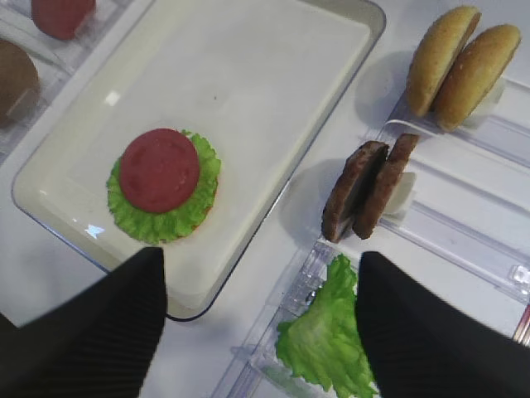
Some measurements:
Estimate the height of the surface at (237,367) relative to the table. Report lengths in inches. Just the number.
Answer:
0
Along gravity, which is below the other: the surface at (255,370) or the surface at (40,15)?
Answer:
surface at (255,370)
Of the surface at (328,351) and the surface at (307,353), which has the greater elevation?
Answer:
surface at (328,351)
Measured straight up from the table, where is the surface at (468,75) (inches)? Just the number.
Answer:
3
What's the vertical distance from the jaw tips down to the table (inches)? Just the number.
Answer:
10
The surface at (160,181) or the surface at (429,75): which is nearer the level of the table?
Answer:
surface at (160,181)
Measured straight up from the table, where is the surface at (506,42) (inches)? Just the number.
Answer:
4
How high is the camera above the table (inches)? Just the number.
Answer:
15
